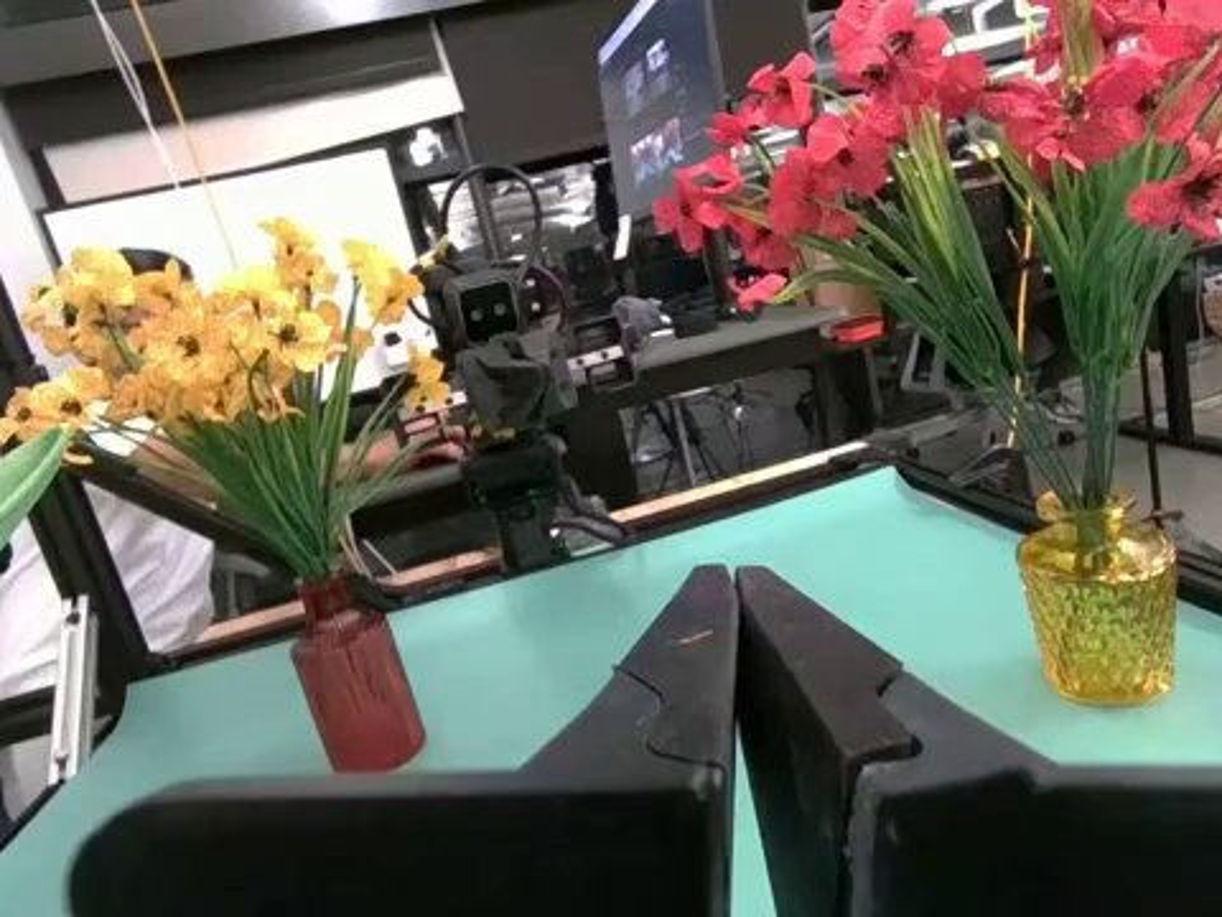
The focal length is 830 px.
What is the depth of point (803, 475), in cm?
87.6
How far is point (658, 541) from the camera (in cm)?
78.6
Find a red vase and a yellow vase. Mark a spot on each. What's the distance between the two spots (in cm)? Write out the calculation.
Red vase: pixel (350, 663), depth: about 50.1 cm
Yellow vase: pixel (1101, 559), depth: about 39.3 cm
Difference across the image: about 40.7 cm
Depth difference = 50.1 - 39.3 = 10.8 cm
Straight-line distance = sqrt(difference across the image^2 + depth difference^2) = sqrt(40.7^2 + 10.8^2) = 42.1 cm
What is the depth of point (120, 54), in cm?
322.1
